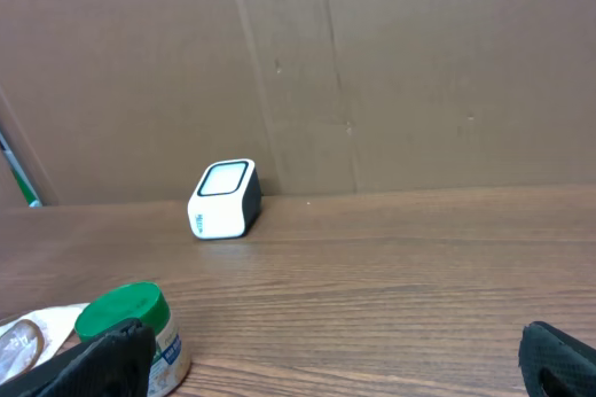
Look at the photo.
The jar at column 136, row 301, left of the hand or right of it? left
What's the forward offset of the jar at column 136, row 301 from the fingertips along the tool axis? In millimeters, please. Number only. 176
